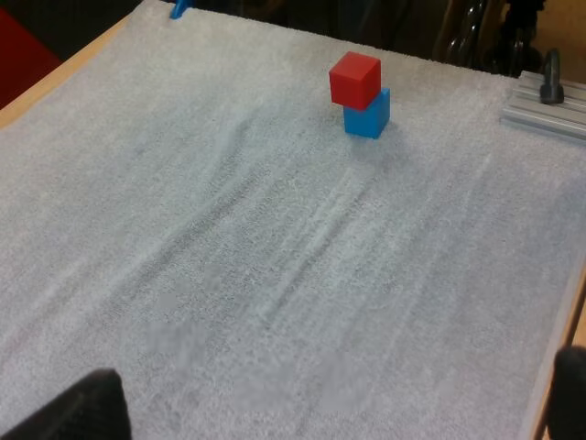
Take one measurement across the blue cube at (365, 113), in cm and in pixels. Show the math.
Actual size: about 4.9 cm
Endpoints: (343, 113), (389, 113)
Size in the image = 389 - 343 = 46 px
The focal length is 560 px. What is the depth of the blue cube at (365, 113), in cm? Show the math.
Distance from the camera = focal length * actual size / size in the image = 560 * 4.9 / 46 = 59.7 cm
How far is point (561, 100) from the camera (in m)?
0.575
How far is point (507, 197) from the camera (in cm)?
50.1
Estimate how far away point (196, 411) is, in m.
0.401
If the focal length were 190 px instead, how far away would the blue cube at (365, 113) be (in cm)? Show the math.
Distance from the camera = focal length * actual size / size in the image = 190 * 4.9 / 46 = 20.2 cm
